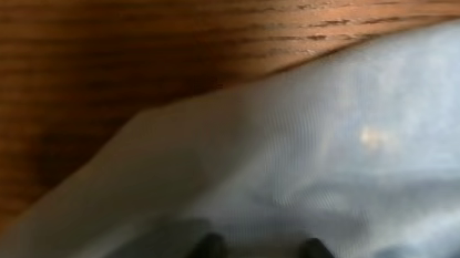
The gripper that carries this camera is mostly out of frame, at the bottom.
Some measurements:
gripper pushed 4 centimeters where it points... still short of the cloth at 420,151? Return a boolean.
false
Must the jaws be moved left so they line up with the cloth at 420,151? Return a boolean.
false
